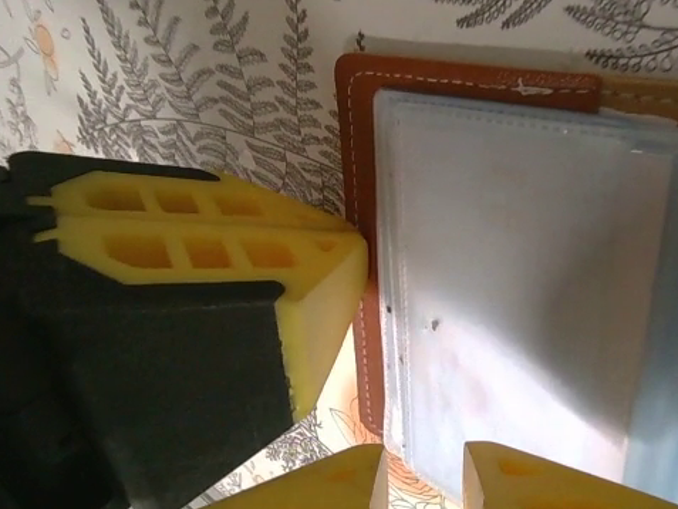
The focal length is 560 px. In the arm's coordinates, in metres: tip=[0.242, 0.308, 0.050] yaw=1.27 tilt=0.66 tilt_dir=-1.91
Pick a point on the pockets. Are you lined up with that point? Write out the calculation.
Pockets: pixel (529, 299)
Where the gripper would land if it went straight down: (514, 379)
Offset right in the picture ~ 0.002 m
Offset up in the picture ~ 0.020 m
Picture right, in the arm's axes = (cos(yaw), sin(yaw)) = (cos(1.27), sin(1.27)) = (0.296, 0.955)
Picture up, in the arm's axes = (-sin(yaw), cos(yaw)) = (-0.955, 0.296)
Move = offset right * picture right + offset up * picture up = 0.002 * (0.296, 0.955) + 0.020 * (-0.955, 0.296) = (-0.019, 0.008) m
Target = tip + move = (0.242, 0.308) + (-0.019, 0.008) = (0.223, 0.316) m
Length of the move = sqrt((-0.019)**2 + 0.008**2) = 0.021 m
Lined up (within 0.02 m)? 0.021 >= 0.02, so no
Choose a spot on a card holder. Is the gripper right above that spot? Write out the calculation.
Card holder: pixel (501, 83)
Where the gripper would land if it went straight down: (514, 379)
Offset right in the picture ~ -0.009 m
Offset up in the picture ~ 0.058 m
Picture right, in the arm's axes = (cos(yaw), sin(yaw)) = (cos(1.27), sin(1.27)) = (0.296, 0.955)
Picture up, in the arm's axes = (-sin(yaw), cos(yaw)) = (-0.955, 0.296)
Move = offset right * picture right + offset up * picture up = -0.009 * (0.296, 0.955) + 0.058 * (-0.955, 0.296) = (-0.058, 0.009) m
Target = tip + move = (0.242, 0.308) + (-0.058, 0.009) = (0.184, 0.317) m
Length of the move = sqrt((-0.058)**2 + 0.009**2) = 0.059 m
Lined up (within 0.02 m)? 0.059 >= 0.02, so no
